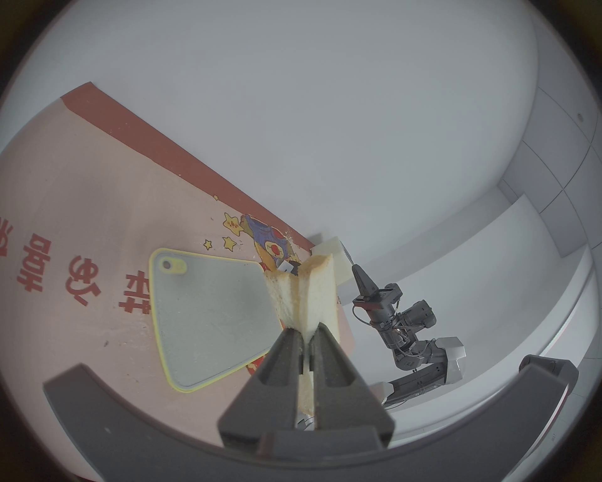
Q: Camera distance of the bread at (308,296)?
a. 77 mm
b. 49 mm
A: a
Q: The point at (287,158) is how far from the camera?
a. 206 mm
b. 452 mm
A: b
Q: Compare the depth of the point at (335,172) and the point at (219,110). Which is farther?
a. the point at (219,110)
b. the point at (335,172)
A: b
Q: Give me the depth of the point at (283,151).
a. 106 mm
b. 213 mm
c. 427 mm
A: c
